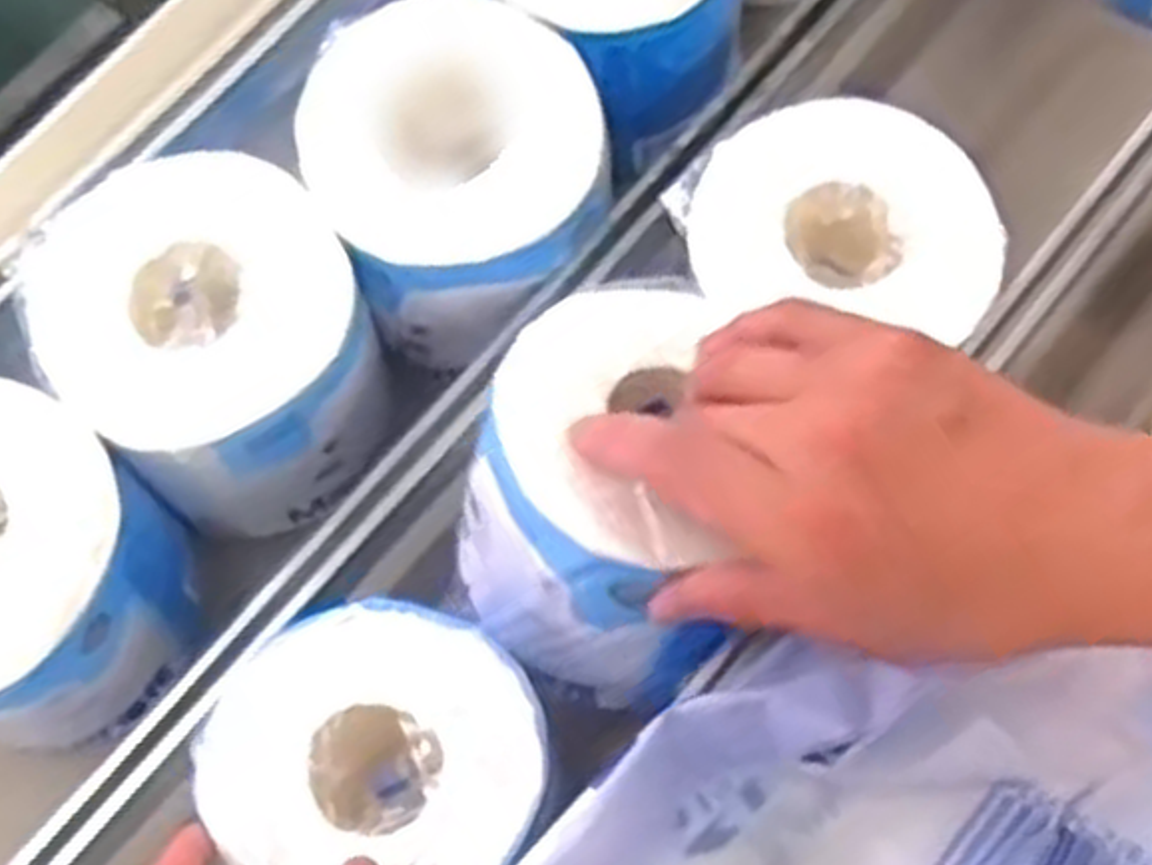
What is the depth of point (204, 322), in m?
0.53
